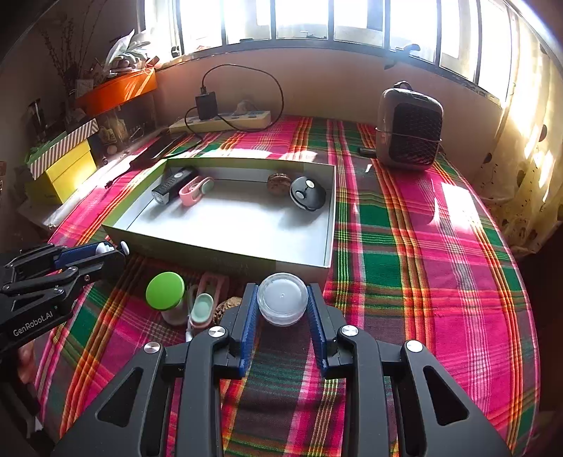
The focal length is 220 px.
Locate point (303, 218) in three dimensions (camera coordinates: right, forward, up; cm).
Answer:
(2.5, 22.5, 1.8)

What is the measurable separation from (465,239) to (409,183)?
4.91 inches

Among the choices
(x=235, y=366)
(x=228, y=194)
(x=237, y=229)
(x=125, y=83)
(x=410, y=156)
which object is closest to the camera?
(x=235, y=366)

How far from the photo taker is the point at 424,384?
4.4 cm

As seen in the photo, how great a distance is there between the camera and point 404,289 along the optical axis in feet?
0.539

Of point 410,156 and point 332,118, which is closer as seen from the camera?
point 410,156

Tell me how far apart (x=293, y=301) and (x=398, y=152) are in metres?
0.296

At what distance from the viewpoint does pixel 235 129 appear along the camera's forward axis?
43.9cm

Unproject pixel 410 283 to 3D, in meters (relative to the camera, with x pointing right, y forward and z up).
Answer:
(0.118, 0.168, -0.043)

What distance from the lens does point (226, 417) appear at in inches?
4.03

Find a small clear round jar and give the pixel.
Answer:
(282, 299)

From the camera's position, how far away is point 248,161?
25.8 centimetres

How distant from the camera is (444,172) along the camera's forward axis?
32.0 cm

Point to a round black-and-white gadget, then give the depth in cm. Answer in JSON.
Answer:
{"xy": [307, 193], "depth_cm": 22.7}

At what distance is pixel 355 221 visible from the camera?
0.739 ft

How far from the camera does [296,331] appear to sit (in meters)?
0.147

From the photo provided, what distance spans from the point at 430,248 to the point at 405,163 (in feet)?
0.557

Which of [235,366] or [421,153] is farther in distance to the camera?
[421,153]

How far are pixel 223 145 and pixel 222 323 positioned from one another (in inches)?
14.16
